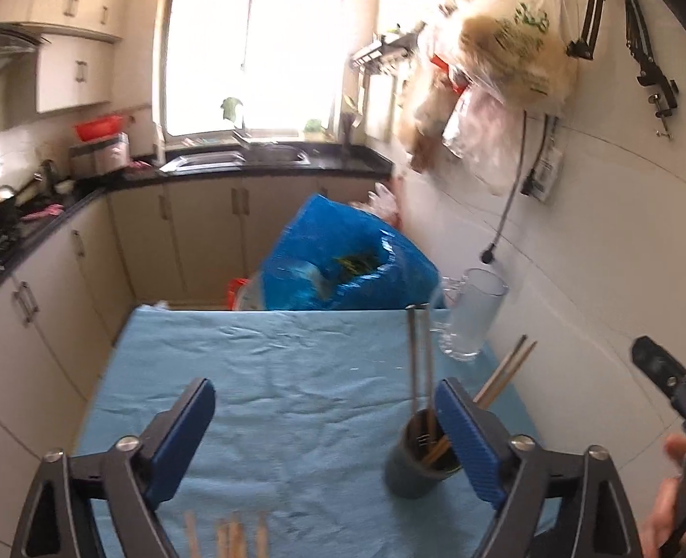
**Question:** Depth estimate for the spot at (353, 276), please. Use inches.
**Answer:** 34.1 inches.

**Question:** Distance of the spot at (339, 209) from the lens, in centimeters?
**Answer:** 77.1 centimeters.

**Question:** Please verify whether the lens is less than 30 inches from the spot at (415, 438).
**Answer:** Yes.

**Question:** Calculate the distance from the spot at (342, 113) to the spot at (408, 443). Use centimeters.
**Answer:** 178.2 centimeters.

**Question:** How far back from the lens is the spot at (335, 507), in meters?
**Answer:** 0.273 meters.

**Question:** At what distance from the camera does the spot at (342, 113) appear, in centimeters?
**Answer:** 161.5 centimeters.

